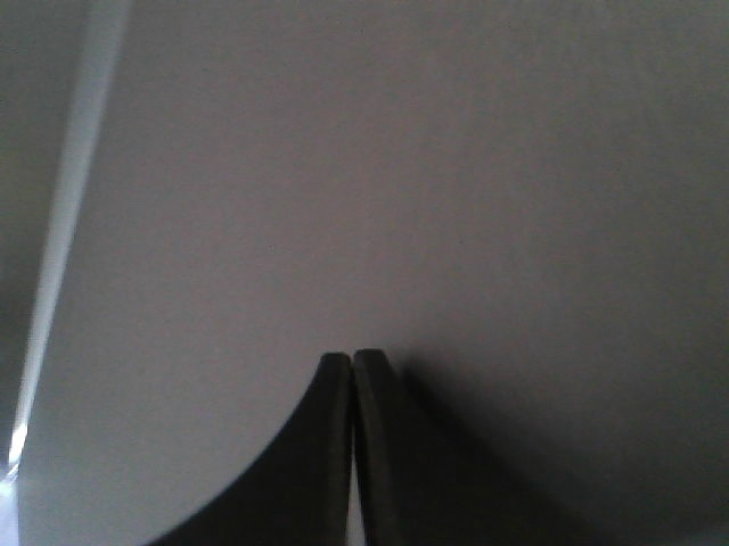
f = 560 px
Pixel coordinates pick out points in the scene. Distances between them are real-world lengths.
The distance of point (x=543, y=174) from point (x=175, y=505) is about 23.1 cm.
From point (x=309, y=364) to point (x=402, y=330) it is 4.7 cm.
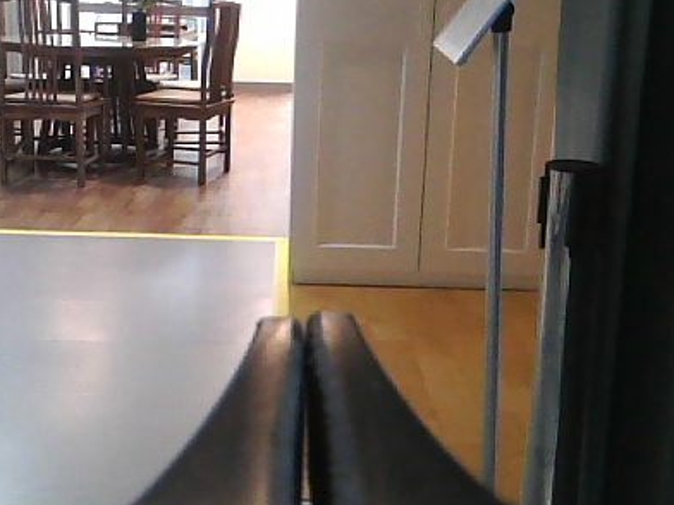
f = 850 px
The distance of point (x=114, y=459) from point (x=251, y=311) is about 80.3 cm.
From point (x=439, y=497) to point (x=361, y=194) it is 298.4 cm.
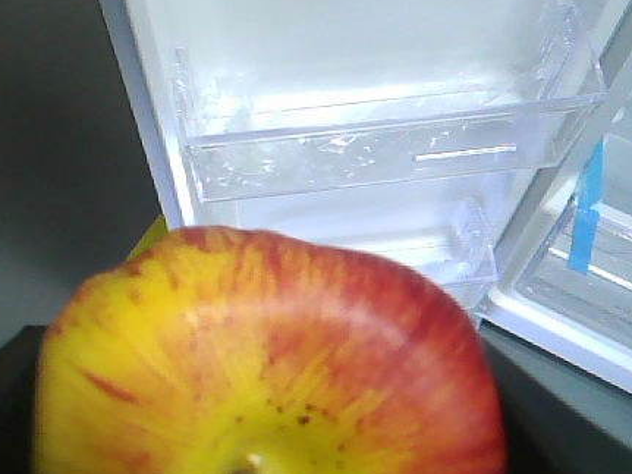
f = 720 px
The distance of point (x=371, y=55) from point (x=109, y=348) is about 48.0 cm.
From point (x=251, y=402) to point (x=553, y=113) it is 45.0 cm.
